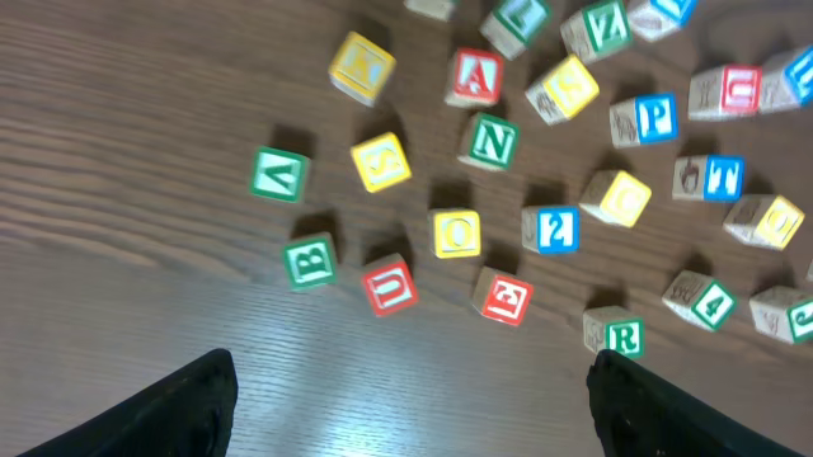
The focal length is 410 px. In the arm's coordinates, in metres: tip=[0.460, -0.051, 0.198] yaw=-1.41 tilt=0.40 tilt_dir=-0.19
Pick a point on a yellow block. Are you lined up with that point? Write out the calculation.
Yellow block: at (572, 86)
Spot straight below the gripper: (366, 252)
Gap right in the picture ≈ 0.133 m
Gap up in the picture ≈ 0.114 m
Picture right, in the arm's axes = (cos(yaw), sin(yaw)) = (cos(-1.41), sin(-1.41)) = (0.160, -0.987)
Picture up, in the arm's axes = (-sin(yaw), cos(yaw)) = (0.987, 0.160)
Move = gap right × picture right + gap up × picture up = 0.133 × (0.160, -0.987) + 0.114 × (0.987, 0.160) = (0.134, -0.113) m
Goal = tip + move = (0.460, -0.051) + (0.134, -0.113) = (0.594, -0.164) m
Distance to move = √(0.134² + (-0.113)²) = 0.175 m
Lined up (within 0.02 m)? 0.175 ≥ 0.02, so no
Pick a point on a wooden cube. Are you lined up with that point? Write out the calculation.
Wooden cube: at (764, 221)
Spot straight below the gripper: (366, 252)
Gap right in the picture ≈ 0.289 m
Gap up in the picture ≈ 0.025 m
Picture right, in the arm's axes = (cos(yaw), sin(yaw)) = (cos(-1.41), sin(-1.41)) = (0.160, -0.987)
Picture up, in the arm's axes = (-sin(yaw), cos(yaw)) = (0.987, 0.160)
Move = gap right × picture right + gap up × picture up = 0.289 × (0.160, -0.987) + 0.025 × (0.987, 0.160) = (0.071, -0.281) m
Goal = tip + move = (0.460, -0.051) + (0.071, -0.281) = (0.531, -0.332) m
Distance to move = √(0.071² + (-0.281)²) = 0.290 m
Lined up (within 0.02 m)? 0.290 ≥ 0.02, so no
